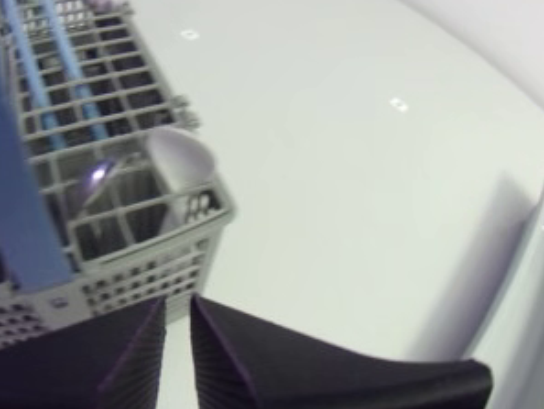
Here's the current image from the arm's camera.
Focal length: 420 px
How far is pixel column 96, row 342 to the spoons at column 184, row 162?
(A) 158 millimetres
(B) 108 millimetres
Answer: B
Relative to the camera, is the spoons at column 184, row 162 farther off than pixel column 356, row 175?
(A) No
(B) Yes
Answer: A
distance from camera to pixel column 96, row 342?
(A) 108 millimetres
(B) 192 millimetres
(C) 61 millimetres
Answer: C
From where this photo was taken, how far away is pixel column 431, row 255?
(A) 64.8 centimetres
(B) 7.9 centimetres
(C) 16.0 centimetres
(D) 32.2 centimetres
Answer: D
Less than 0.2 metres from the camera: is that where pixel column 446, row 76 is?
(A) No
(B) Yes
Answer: A
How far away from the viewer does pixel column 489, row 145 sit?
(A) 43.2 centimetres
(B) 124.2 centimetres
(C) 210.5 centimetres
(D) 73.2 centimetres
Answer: A
